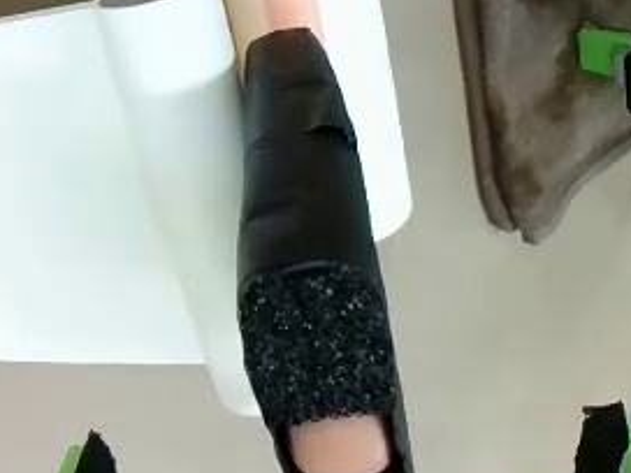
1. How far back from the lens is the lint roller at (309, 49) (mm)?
170
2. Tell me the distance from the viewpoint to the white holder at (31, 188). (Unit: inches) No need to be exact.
8
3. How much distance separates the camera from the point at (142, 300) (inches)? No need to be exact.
8
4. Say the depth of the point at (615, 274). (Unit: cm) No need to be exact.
51
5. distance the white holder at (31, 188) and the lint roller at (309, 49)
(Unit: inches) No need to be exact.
3
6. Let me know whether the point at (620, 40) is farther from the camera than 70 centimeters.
no
